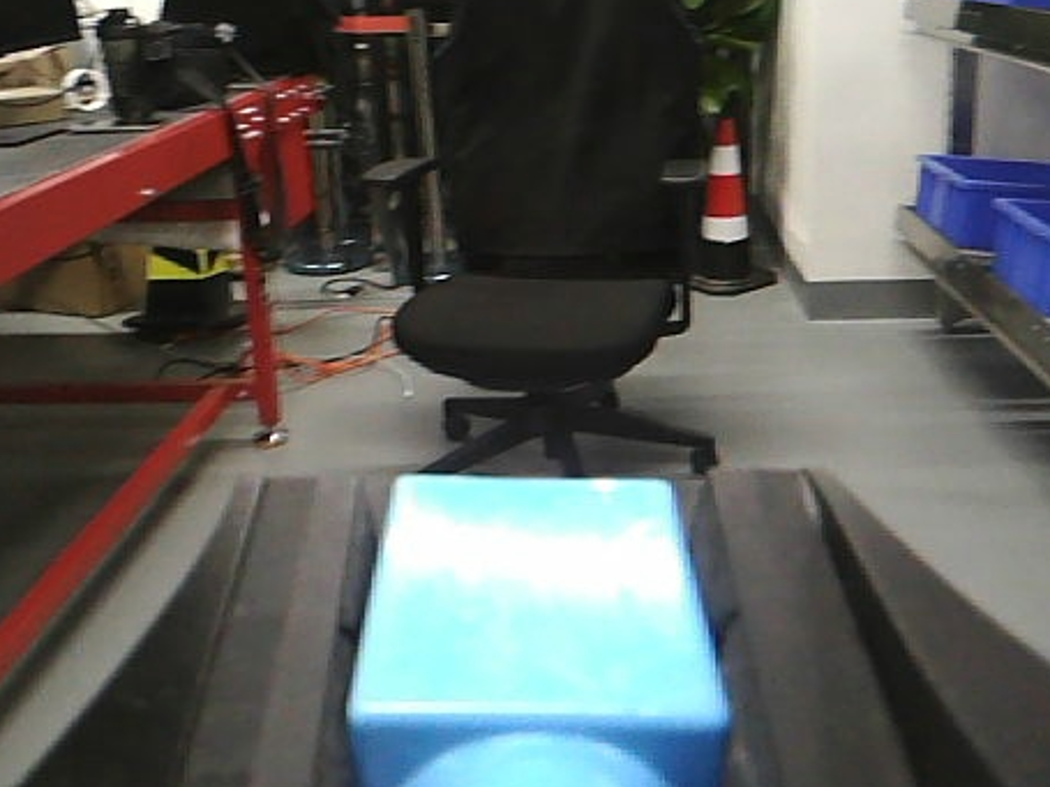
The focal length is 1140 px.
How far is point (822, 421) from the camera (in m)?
2.46
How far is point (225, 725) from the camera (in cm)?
7.7
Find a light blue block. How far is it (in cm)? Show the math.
Position in the image: (536, 693)
Edges: (358, 656), (714, 656)
Apparent span = 714 - 358 = 356 px
Real span ≈ 2.6 cm
Distance = focal length · real span / apparent span = 1140 · 2.6 / 356 = 8.3 cm
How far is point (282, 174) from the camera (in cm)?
250.4
